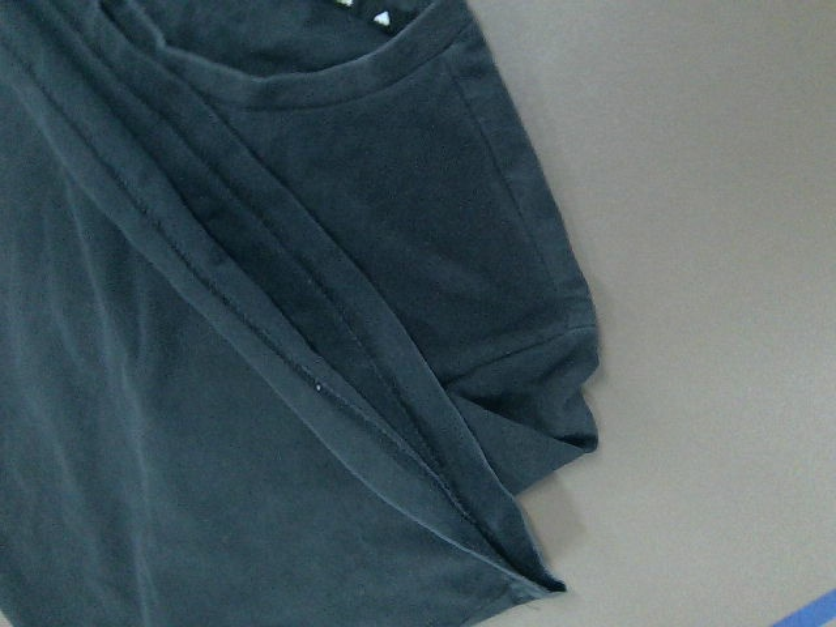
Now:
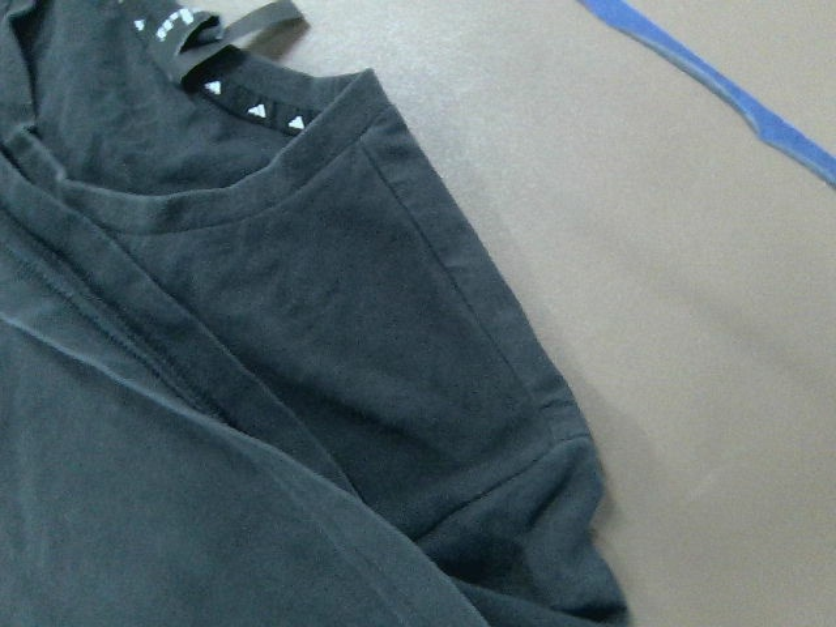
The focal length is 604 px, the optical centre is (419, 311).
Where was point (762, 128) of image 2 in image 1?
out of view
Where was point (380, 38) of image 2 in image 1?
out of view
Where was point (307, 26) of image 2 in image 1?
out of view
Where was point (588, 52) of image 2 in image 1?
out of view
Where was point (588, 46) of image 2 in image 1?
out of view
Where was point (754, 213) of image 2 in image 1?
out of view
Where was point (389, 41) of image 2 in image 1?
out of view
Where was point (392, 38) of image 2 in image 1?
out of view
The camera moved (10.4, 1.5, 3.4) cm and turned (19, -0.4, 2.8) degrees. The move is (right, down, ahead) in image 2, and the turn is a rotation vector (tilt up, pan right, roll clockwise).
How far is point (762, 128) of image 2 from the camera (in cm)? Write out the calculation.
Same point in image 1: out of view, so can't triangulate
Depth by eye ≈ 18.6 cm
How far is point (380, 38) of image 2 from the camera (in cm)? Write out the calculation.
Same point in image 1: out of view, so can't triangulate
Depth by eye ≈ 22.5 cm
